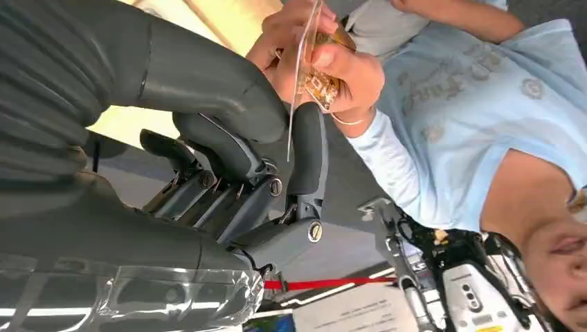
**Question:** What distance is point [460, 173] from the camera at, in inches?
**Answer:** 22.7

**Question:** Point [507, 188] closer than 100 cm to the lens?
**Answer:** yes

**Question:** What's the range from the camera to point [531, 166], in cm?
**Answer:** 54.2

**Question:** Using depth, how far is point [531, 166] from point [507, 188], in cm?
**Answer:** 5.6

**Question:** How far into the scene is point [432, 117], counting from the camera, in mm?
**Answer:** 589

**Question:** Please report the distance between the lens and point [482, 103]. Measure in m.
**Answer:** 0.559

